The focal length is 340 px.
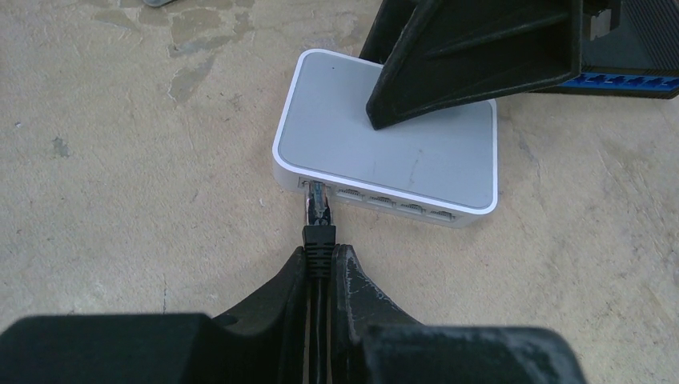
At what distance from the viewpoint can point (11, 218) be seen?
0.450ft

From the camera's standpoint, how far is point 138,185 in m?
0.15

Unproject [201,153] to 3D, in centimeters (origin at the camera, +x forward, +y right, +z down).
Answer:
(16.2, -6.8, -2.0)

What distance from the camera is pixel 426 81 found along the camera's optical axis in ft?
0.45

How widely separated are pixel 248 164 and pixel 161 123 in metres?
0.05

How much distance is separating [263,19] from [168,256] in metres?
0.14

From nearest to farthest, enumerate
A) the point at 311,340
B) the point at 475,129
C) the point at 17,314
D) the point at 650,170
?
the point at 311,340 → the point at 17,314 → the point at 475,129 → the point at 650,170

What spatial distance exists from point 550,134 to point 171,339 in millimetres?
229

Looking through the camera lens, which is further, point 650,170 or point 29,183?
point 650,170

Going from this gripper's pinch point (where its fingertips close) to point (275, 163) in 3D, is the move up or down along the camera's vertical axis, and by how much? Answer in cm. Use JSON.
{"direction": "up", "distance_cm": 3.8}

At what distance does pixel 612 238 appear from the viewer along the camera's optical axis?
186 mm

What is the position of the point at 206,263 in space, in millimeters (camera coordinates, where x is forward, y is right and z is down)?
(144, -58, 29)

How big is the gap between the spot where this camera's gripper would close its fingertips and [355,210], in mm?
28

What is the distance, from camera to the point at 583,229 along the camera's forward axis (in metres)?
0.18

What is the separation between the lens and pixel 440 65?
5.24 inches

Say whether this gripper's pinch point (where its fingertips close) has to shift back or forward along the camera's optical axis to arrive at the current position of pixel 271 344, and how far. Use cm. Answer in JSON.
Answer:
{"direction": "back", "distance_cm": 10.4}

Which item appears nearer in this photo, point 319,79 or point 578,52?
point 578,52

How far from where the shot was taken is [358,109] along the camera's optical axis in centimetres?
16.0

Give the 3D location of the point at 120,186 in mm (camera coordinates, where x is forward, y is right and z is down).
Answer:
(149, -98, -4)

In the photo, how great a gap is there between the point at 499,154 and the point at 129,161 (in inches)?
7.43

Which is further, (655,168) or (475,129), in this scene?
(655,168)

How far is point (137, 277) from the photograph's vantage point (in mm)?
137

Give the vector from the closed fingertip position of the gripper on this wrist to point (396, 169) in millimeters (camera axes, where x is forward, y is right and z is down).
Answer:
(3, 31, -36)

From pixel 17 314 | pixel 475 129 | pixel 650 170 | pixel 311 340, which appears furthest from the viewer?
pixel 650 170

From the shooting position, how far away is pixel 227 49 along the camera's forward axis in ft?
0.61

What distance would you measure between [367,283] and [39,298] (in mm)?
126

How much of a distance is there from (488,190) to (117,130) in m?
0.17
